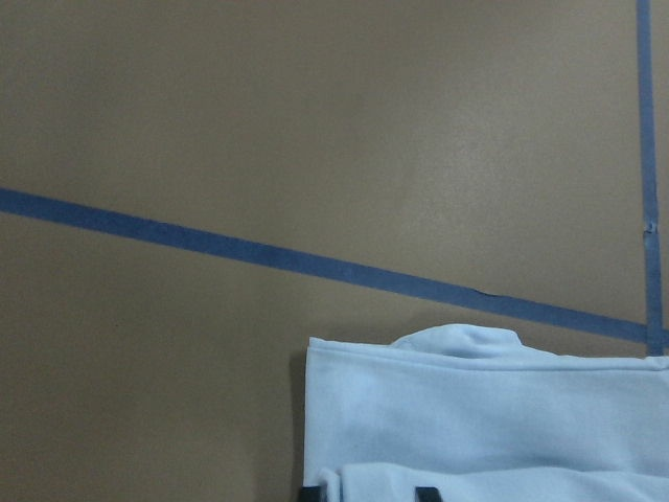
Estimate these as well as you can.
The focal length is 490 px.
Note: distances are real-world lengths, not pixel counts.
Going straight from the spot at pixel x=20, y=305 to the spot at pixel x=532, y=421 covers 8.7 in.
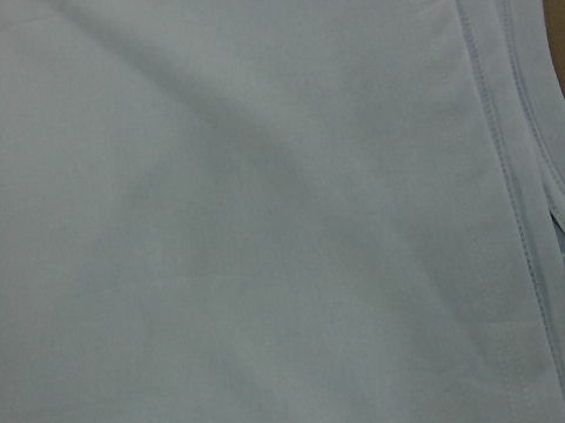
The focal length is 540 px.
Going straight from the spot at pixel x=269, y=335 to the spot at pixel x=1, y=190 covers 7.5 in.
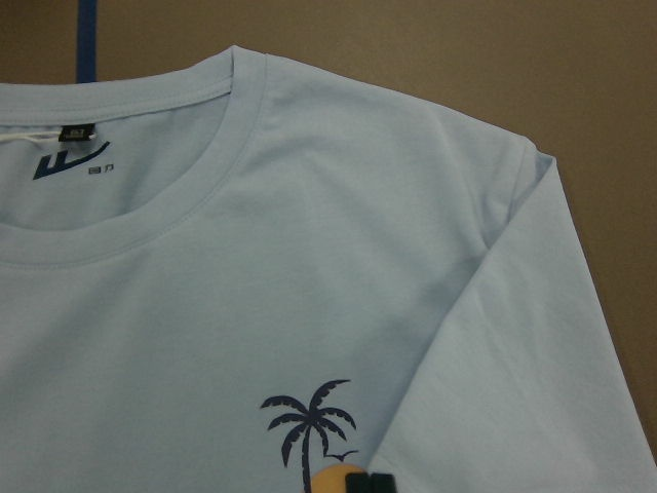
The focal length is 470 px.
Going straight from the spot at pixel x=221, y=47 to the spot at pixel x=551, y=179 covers 7.7 in.
